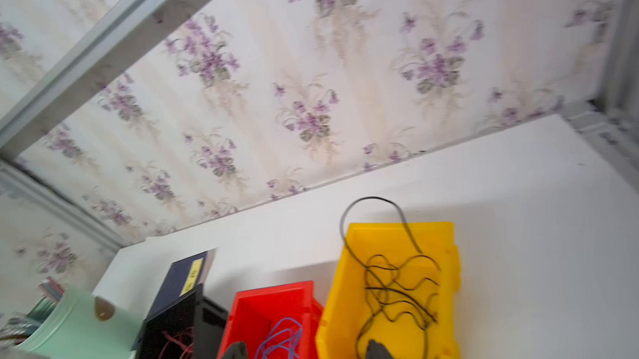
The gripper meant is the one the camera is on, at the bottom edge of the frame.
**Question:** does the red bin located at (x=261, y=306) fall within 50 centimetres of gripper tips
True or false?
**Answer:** true

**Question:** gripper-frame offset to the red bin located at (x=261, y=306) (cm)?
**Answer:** 5.6 centimetres to the left / 17.9 centimetres down / 19.7 centimetres forward

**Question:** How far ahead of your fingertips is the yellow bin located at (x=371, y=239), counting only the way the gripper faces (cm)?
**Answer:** 20.9 centimetres

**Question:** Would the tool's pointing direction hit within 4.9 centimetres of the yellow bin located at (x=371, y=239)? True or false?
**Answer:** false

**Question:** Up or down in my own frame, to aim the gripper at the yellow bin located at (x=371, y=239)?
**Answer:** down

